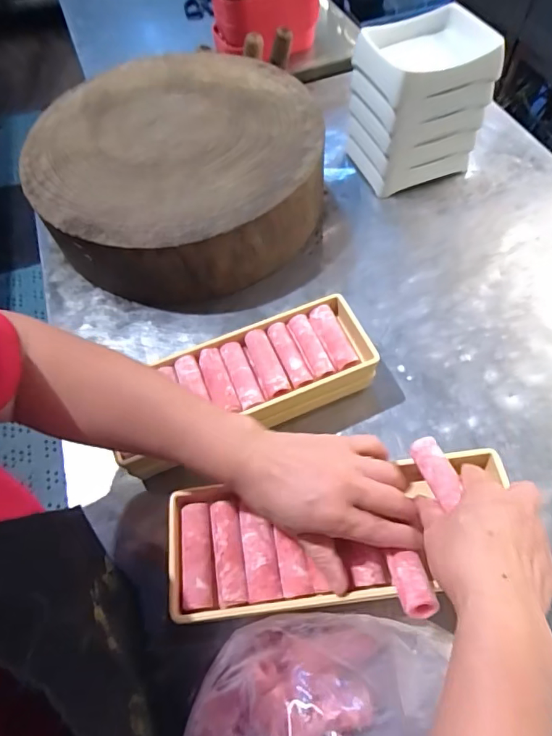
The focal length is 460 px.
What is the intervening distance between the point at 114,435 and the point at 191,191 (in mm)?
339

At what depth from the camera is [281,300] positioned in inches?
23.73

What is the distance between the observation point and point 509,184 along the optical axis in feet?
2.243

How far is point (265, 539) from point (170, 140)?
1.694 feet

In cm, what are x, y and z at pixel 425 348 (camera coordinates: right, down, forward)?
(17.9, -2.4, 55.5)

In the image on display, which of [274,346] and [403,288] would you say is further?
[403,288]

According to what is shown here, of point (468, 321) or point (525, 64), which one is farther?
point (525, 64)

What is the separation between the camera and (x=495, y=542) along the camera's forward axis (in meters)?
0.286

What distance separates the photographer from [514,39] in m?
1.262

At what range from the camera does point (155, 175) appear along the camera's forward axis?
58.1 centimetres

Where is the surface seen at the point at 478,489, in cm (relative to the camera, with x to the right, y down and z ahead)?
(13.9, 8.2, 32.2)

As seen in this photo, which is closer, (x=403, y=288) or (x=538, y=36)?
(x=403, y=288)

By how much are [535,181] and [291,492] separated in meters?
0.634

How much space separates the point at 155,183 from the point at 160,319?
0.566 feet

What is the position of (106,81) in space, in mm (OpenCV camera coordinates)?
(-261, -441, 688)

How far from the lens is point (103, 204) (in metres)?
0.558

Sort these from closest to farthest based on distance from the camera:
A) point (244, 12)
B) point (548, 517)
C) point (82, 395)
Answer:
point (82, 395) < point (548, 517) < point (244, 12)

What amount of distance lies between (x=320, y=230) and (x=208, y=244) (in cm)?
20.7

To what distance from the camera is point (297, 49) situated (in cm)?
86.6

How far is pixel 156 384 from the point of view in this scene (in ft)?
1.168

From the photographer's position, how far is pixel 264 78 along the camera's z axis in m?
0.668

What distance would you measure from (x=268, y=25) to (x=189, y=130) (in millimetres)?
401

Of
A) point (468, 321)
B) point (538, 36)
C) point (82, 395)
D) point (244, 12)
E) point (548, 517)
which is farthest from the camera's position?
point (538, 36)
